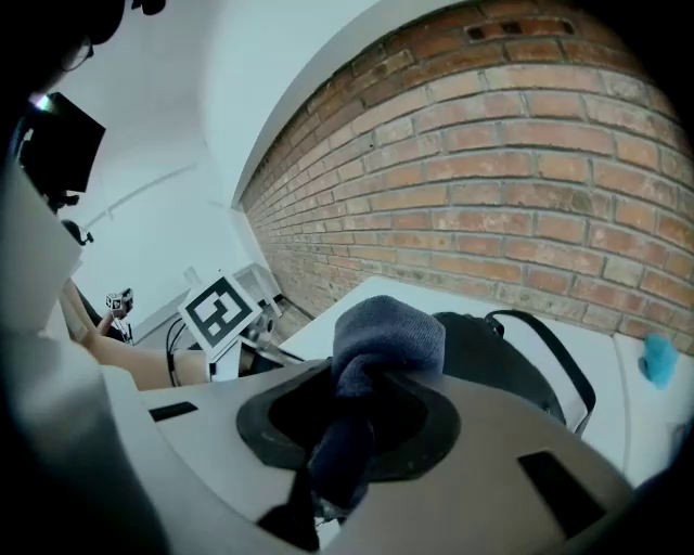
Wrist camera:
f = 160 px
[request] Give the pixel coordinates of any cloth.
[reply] (384,331)
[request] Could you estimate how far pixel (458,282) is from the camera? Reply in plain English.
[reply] Roughly 41.4 centimeters.
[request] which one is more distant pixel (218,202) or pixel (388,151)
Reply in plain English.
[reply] Pixel (218,202) lies farther out.
